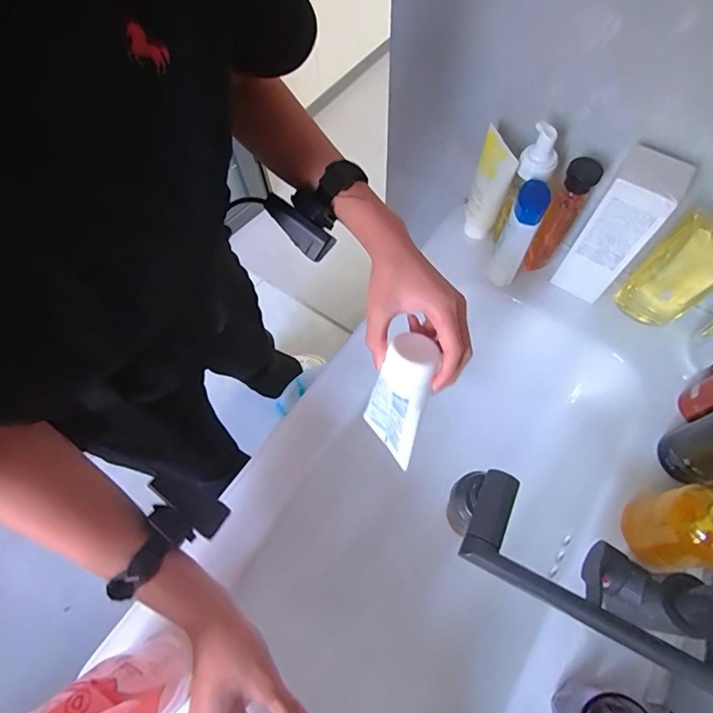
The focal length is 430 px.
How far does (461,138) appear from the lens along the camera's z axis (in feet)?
2.002

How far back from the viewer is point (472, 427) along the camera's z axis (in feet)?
2.185

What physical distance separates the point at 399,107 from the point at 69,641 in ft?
6.128

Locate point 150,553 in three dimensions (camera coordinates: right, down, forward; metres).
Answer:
(-0.160, 0.153, 0.354)

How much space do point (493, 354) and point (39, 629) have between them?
1.764 m

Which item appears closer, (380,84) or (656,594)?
(656,594)

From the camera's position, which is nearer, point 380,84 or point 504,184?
point 504,184

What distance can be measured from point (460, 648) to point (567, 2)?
2.396 feet

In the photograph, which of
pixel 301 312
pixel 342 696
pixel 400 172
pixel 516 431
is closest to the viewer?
pixel 342 696

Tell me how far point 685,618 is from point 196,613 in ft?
1.289

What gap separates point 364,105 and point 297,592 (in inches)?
71.83

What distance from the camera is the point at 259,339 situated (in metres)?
0.834

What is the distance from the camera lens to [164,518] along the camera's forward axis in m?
0.362

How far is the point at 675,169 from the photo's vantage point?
0.449 meters

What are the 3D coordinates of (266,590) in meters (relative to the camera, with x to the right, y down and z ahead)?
(-0.108, 0.282, 0.547)

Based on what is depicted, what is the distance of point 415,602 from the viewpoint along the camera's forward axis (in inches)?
22.26

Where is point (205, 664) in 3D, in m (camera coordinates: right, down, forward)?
(-0.115, 0.236, 0.352)

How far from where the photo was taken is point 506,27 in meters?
0.478

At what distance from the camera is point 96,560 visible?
341 millimetres

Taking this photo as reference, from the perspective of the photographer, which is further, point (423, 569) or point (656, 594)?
point (423, 569)

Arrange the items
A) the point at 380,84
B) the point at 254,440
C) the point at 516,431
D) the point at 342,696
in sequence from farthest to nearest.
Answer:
the point at 380,84, the point at 254,440, the point at 516,431, the point at 342,696

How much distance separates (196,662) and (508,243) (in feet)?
1.748

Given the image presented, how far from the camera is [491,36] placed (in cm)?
49.3
